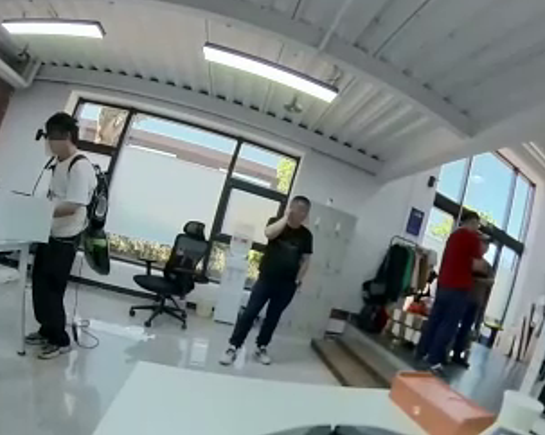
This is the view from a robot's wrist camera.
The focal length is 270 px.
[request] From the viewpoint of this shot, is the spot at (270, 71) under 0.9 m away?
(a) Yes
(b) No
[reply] b
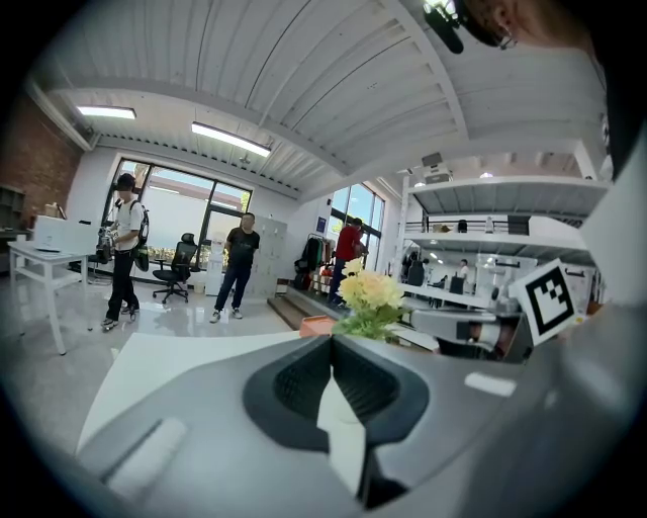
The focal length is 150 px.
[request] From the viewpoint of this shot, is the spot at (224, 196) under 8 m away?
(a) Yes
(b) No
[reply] a
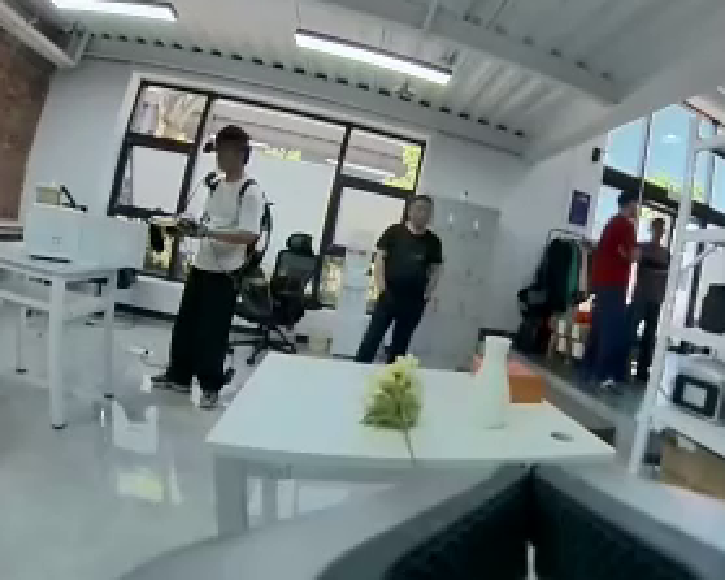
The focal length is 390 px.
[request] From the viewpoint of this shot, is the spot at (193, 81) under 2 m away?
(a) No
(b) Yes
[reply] a
